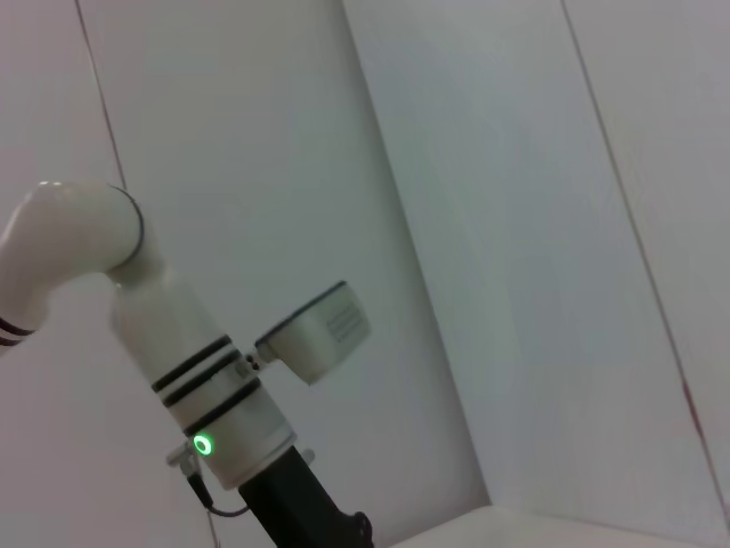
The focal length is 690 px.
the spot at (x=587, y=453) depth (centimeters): 78.1
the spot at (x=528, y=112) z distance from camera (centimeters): 77.2
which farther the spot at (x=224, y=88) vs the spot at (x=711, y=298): spot at (x=224, y=88)
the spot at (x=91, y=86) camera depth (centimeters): 93.5
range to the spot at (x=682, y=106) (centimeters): 59.6
